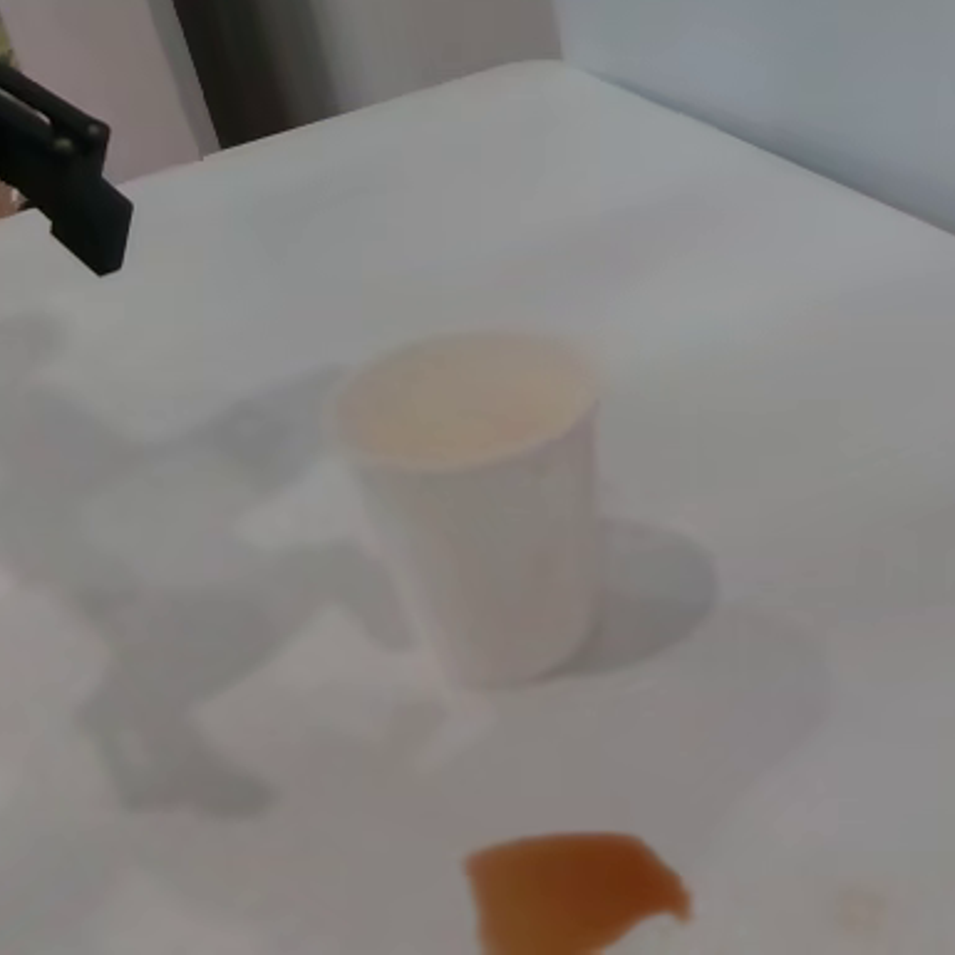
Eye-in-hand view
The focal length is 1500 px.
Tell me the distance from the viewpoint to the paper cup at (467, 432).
43.2 cm.

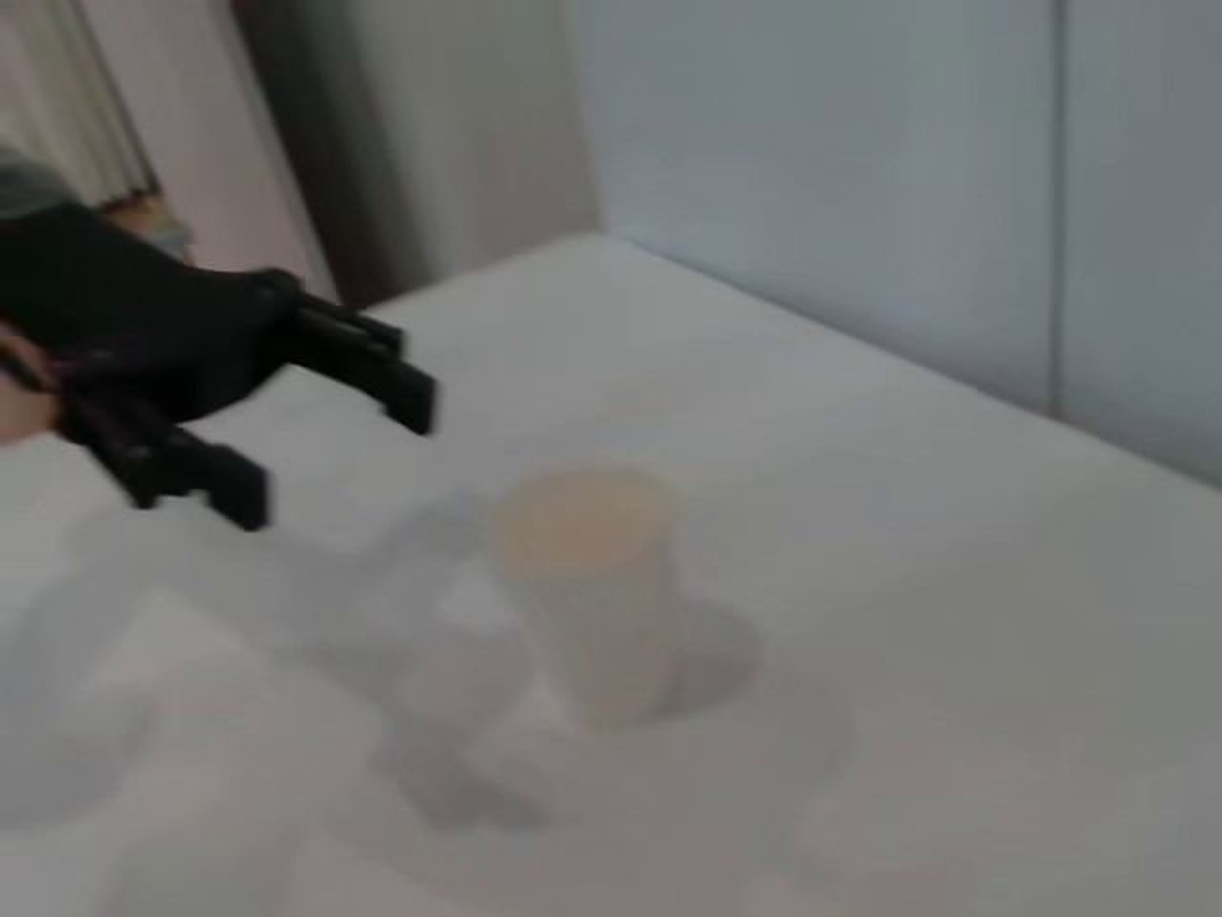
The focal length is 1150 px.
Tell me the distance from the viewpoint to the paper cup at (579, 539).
45.5 cm.

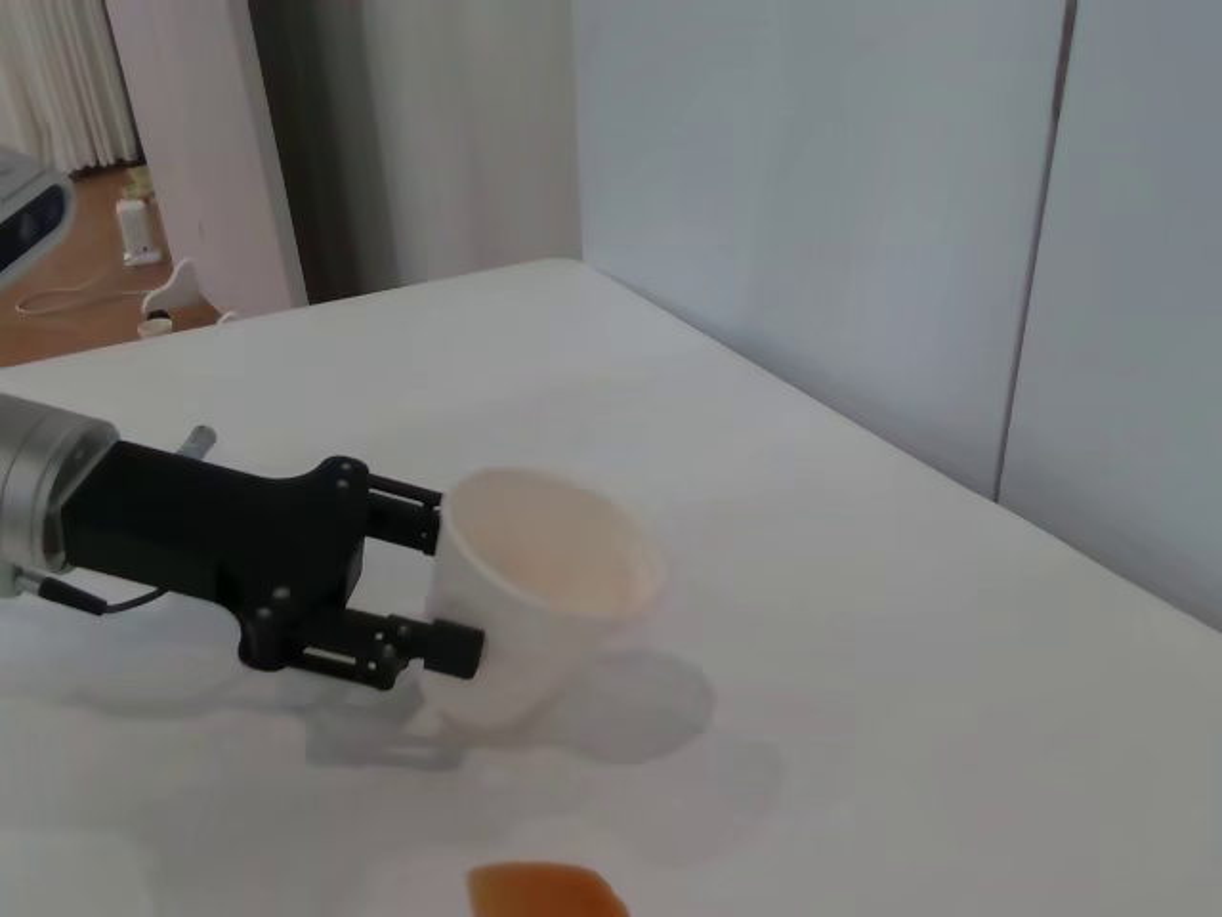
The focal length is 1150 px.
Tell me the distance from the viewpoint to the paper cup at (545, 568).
44.2 cm.

